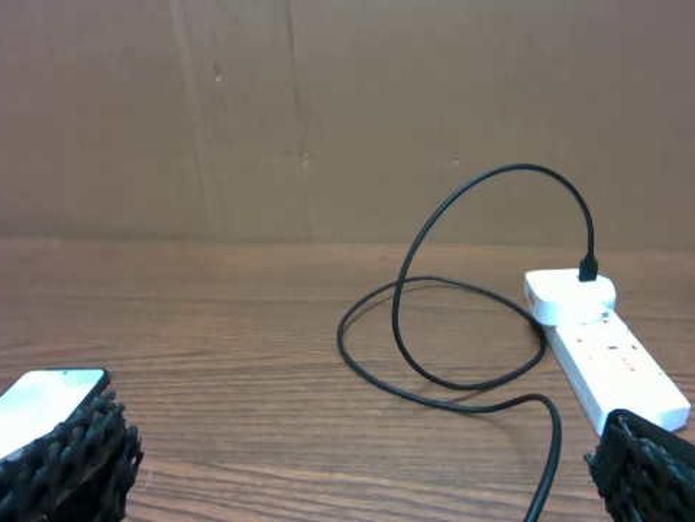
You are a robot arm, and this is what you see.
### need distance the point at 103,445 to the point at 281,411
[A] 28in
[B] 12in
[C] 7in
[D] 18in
[B] 12in

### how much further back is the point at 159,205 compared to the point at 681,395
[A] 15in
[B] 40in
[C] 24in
[A] 15in

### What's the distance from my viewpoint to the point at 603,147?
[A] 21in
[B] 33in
[A] 21in

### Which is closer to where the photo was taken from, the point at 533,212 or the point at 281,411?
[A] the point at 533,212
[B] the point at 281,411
[B] the point at 281,411

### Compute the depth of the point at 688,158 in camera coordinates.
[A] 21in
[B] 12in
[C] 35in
[A] 21in

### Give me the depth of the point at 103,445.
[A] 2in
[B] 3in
[B] 3in

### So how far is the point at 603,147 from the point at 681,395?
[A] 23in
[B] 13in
[B] 13in

